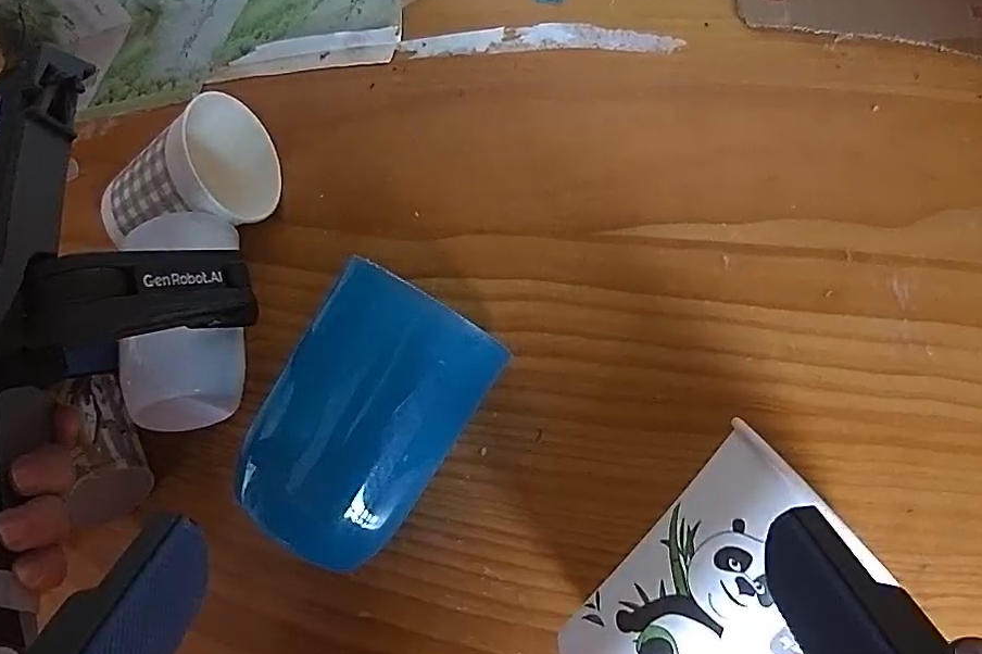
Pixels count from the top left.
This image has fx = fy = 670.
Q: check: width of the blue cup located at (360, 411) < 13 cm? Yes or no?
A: Yes.
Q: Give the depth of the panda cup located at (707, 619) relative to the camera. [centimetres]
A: 15.3 cm.
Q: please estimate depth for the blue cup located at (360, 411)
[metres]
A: 0.216 m.
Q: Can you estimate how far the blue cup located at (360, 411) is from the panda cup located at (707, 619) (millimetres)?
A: 126 mm.
